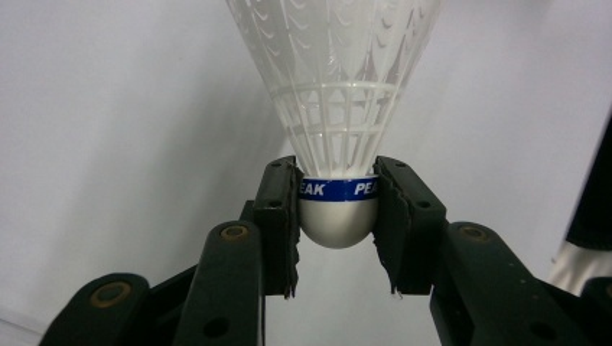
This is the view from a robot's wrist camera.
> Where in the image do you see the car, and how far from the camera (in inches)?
No car visible
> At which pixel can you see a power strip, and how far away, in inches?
Not in this picture
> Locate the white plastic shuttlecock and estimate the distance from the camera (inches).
(337, 108), 3.2 inches
